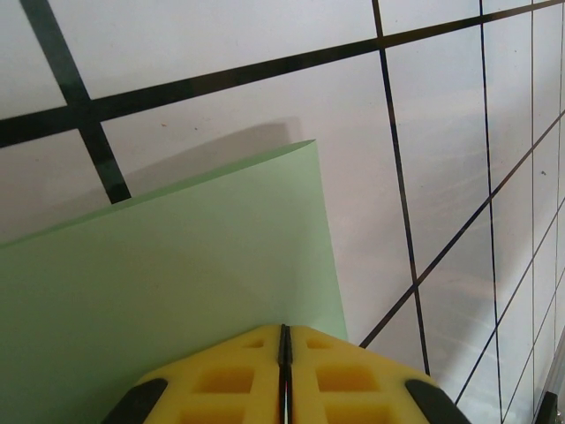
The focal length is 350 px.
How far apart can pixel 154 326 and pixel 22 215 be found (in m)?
0.03

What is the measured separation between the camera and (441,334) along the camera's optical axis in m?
0.18

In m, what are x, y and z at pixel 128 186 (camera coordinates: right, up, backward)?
(-0.029, 0.005, -0.067)

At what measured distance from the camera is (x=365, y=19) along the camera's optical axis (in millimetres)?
112

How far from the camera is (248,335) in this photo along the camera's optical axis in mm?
82

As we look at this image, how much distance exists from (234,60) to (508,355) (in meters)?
0.31

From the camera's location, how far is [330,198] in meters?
0.11

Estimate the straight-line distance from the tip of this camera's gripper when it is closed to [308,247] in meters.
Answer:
0.03

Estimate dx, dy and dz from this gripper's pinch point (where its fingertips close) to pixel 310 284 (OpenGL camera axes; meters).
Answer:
(0.007, 0.014, -0.005)

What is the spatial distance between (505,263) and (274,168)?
23.7cm

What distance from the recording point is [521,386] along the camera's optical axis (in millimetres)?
321

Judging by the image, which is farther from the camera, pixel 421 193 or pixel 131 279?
pixel 421 193

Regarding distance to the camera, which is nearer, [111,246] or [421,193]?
[111,246]

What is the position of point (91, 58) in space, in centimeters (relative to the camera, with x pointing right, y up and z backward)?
(-3.3, 2.7, -6.1)

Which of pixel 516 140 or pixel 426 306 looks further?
pixel 516 140

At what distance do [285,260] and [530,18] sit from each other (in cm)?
26.6

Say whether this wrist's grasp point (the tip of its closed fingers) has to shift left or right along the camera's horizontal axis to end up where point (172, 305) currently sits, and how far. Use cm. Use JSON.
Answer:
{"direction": "left", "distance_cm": 2.4}

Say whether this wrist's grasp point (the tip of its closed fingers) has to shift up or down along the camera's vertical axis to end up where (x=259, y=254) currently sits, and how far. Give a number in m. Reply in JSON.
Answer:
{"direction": "up", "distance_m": 0.024}

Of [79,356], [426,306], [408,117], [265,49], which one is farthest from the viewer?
[426,306]

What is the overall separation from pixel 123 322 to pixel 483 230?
0.21 metres

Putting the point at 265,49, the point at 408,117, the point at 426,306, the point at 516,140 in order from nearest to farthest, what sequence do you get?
the point at 265,49
the point at 408,117
the point at 426,306
the point at 516,140

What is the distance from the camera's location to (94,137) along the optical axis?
0.204 ft

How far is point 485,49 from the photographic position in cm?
18.6

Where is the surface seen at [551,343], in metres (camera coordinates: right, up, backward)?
(0.320, -0.153, -0.409)

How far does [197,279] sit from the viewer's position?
0.07 m

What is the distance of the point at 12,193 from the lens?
55mm
